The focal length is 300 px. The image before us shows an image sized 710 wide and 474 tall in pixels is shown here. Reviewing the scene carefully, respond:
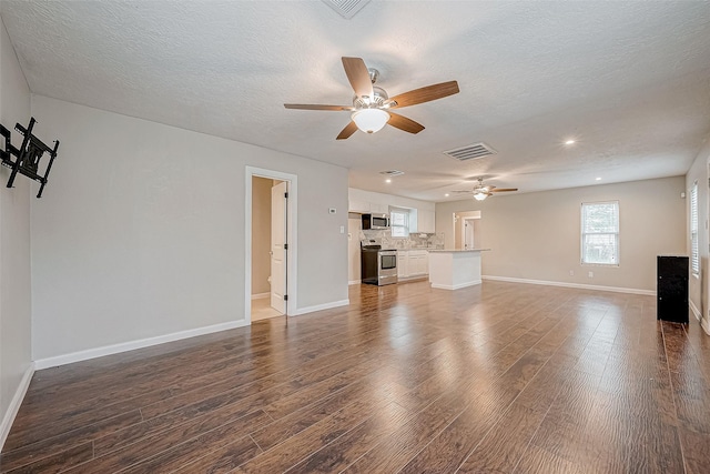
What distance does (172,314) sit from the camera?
11.2 ft

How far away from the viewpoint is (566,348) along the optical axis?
3.15 m

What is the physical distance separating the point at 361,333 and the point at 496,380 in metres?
1.63

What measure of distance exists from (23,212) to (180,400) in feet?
6.55

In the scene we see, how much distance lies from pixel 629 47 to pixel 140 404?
4166 mm

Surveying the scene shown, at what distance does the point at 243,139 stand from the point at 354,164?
191 cm

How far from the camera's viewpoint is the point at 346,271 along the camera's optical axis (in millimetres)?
5289

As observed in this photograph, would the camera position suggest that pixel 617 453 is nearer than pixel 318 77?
Yes

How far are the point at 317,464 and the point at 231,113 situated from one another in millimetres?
3098

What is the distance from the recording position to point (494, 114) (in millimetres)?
3094

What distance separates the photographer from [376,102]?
2320mm

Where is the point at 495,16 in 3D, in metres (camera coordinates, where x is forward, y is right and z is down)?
(1.75, 0.82, -1.30)

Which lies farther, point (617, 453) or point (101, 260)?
point (101, 260)

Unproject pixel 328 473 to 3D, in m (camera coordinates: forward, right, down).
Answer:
(1.47, -0.13, 1.16)

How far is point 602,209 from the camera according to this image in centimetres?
688

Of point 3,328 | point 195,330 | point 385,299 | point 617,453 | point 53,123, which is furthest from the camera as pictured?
point 385,299

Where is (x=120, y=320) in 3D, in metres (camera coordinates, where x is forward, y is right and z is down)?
(3.07, -2.42, 0.86)

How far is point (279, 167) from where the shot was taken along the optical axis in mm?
4367

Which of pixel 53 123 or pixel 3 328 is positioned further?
pixel 53 123

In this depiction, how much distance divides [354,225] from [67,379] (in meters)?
6.18

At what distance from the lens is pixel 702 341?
10.9ft

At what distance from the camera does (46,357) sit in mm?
2695

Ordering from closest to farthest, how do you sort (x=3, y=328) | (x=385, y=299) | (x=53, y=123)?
(x=3, y=328)
(x=53, y=123)
(x=385, y=299)
